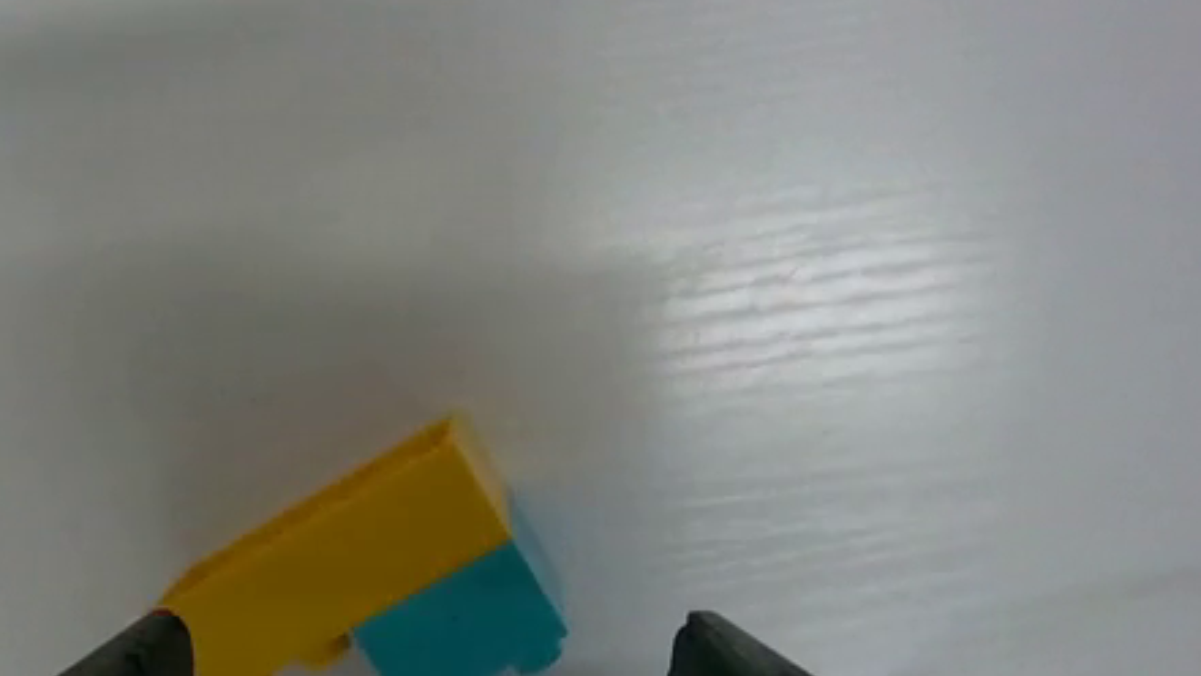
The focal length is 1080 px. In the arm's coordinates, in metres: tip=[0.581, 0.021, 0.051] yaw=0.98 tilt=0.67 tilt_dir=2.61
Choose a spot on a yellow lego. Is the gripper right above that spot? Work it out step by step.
Yellow lego: pixel (281, 598)
Where the gripper would land: (438, 581)
Error right in the picture ≈ -0.026 m
Error up in the picture ≈ -0.003 m
Picture right, in the arm's axes = (cos(yaw), sin(yaw)) = (cos(0.98), sin(0.98)) = (0.557, 0.830)
Picture up, in the arm's axes = (-sin(yaw), cos(yaw)) = (-0.830, 0.557)
Move = error right × picture right + error up × picture up = -0.026 × (0.557, 0.830) + (-0.003) × (-0.830, 0.557) = (-0.012, -0.023) m
New position = tip + move = (0.581, 0.021) + (-0.012, -0.023) = (0.569, -0.002) m
Distance to move = √((-0.012)² + (-0.023)²) = 0.026 m
Lined up (within 0.02 m)? 0.026 ≥ 0.02, so no
